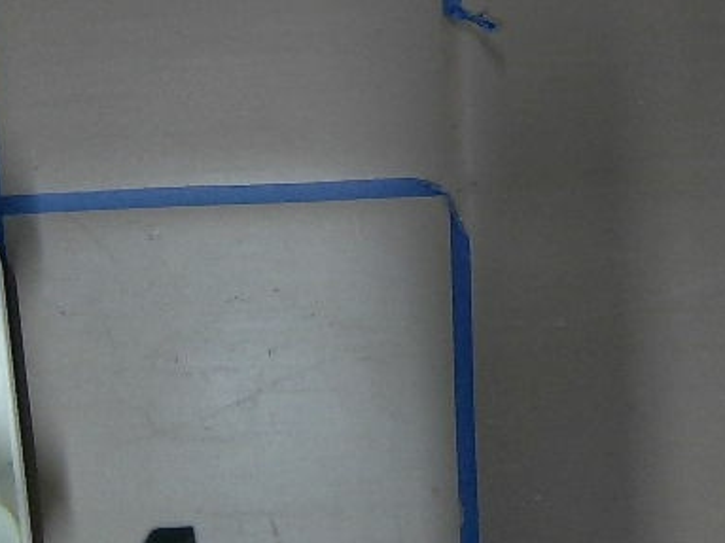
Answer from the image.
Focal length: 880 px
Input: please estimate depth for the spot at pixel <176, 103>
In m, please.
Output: 0.445 m
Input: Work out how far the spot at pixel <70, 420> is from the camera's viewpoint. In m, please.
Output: 0.480 m
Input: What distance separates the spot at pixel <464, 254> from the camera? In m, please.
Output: 0.449 m
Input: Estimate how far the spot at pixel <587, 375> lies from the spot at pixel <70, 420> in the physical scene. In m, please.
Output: 0.275 m
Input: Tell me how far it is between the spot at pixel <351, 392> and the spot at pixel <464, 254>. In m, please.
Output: 0.094 m
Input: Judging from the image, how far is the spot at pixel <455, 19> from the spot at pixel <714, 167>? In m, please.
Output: 0.151 m
